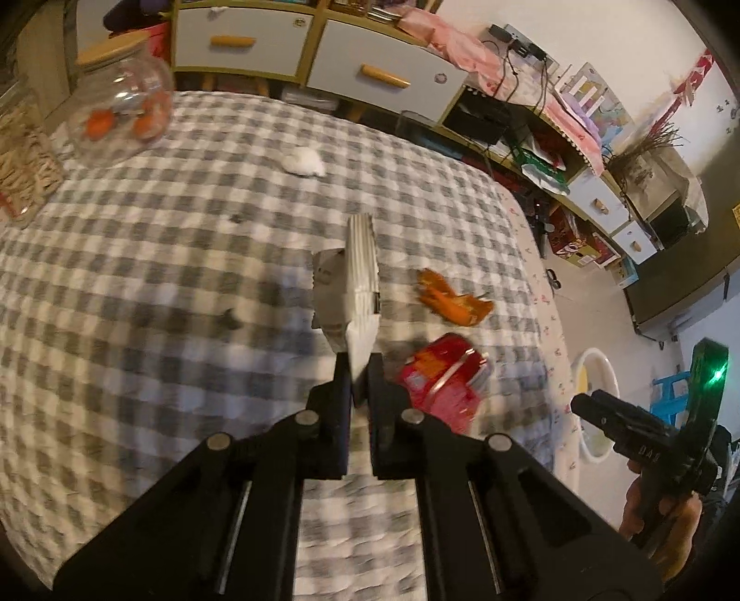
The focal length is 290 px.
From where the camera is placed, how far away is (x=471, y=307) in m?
0.241

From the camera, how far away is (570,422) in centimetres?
24.6

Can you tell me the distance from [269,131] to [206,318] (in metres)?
0.221

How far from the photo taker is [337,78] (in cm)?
55.7

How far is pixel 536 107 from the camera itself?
0.550 m

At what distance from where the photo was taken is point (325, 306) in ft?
0.404

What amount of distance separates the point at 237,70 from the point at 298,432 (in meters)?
0.815

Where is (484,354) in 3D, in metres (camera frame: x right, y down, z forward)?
(0.117, 0.059, 0.241)

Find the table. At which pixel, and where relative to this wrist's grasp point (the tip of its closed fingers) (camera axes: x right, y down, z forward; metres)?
[162,277], offset (-0.142, -0.044, 0.040)

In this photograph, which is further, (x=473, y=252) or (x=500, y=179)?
(x=500, y=179)

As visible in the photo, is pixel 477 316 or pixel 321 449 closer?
pixel 321 449

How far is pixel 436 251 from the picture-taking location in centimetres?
27.7

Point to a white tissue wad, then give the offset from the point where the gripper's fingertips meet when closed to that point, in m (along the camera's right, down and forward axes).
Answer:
[303,162], offset (-0.052, -0.156, 0.116)

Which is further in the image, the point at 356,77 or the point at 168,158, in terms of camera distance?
the point at 356,77

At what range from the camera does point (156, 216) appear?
0.188 meters

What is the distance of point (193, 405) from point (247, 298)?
0.274 feet

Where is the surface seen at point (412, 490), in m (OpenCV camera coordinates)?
(0.040, 0.146, 0.167)

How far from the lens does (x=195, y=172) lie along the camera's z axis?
21.8 cm

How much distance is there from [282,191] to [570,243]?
45.43 inches

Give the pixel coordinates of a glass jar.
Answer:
[120, 111]
